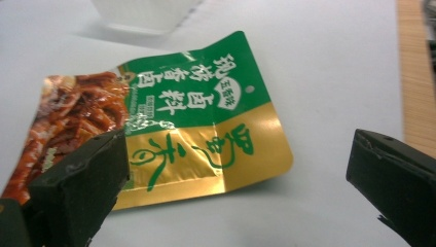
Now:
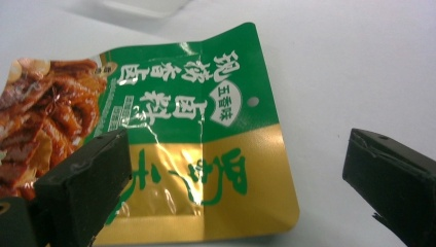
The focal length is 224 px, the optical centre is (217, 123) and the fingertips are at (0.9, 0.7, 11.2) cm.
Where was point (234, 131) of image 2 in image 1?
[238, 112]
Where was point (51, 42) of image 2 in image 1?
[69, 62]
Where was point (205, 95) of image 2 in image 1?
[210, 90]
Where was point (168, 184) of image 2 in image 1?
[192, 157]
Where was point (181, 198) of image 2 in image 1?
[204, 165]
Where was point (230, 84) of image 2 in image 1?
[230, 79]
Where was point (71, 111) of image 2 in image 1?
[103, 112]
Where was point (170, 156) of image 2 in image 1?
[190, 137]
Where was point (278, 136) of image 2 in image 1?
[272, 110]
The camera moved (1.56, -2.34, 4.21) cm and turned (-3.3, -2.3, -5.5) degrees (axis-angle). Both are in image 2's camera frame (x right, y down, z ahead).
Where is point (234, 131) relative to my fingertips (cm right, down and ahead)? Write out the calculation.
Match in image 1: (238, 112)
Lens distortion: small
Corrected for the turn = (238, 112) rotated by (3.3, 2.3, 5.5) degrees = (249, 101)
Parallax in y = 101 - 131 = -30 px
Pixels from centre = 101 - 123 = -22 px
Depth = (focal length * move down - pixels from centre * move ahead) / parallax = (224 * (-2.34) - (-22) * 4.21) / (-30) = (-524.16 - (-92.62)) / (-30) = -431.54 / (-30) = 14.4 cm
Right of the camera = (x - centre x) * depth / focal length = (234 - 217) * 14.4 / 224 = 1.1 cm
Down from the camera = (y - centre y) * depth / focal length = (131 - 123) * 14.4 / 224 = 0.5 cm
Offset = (right, down, depth) - fingertips = (1.1, 0.5, 14.4) - (0.9, 0.7, 11.2) = (0.2, -0.2, 3.2) cm
Is that point where the fingertips would close? no
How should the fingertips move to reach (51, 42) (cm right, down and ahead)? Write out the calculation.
Match in image 1: (69, 62)
Lens distortion: small
Corrected for the turn = (69, 62) rotated by (3.3, 2.3, 5.5) degrees = (86, 36)
Parallax in x = 86 - 51 = 35 px
Pixels from centre = 86 - 217 = -131 px
Depth = (focal length * move right - pixels from centre * move ahead) / parallax = (224 * 1.56 - (-131) * 4.21) / 35 = (349.44 - (-551.51)) / 35 = 900.95 / 35 = 25.7 cm
Right of the camera: about -19.2 cm
Down from the camera: about -9.3 cm
Offset = (right, down, depth) - fingertips = (-19.2, -9.3, 25.7) - (0.9, 0.7, 11.2) = (-20.1, -10.0, 14.5) cm
Is that point where the fingertips would close? no
